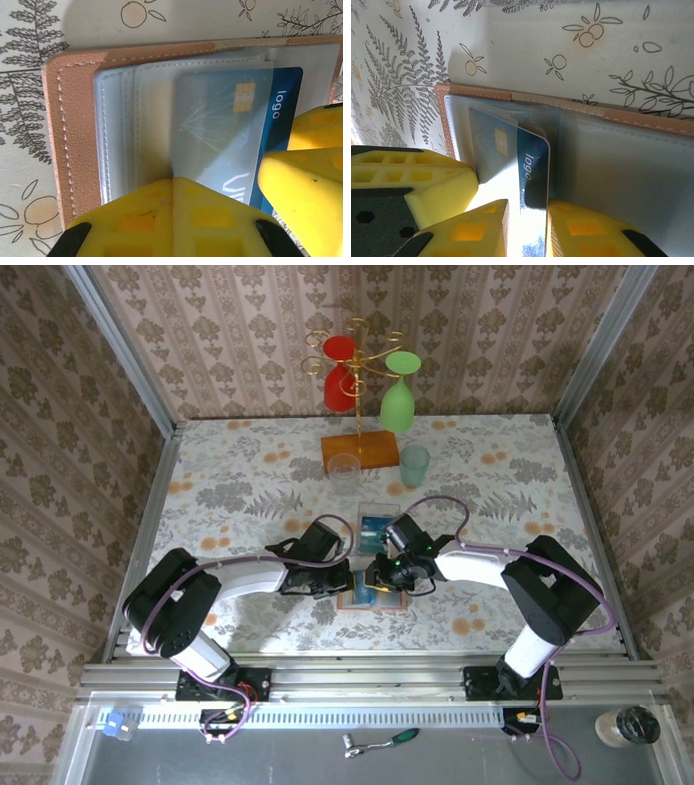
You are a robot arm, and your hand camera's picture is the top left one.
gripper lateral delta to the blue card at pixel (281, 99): right by 4.5 cm
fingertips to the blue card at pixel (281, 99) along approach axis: 2.8 cm
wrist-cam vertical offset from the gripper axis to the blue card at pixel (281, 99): up by 2.3 cm
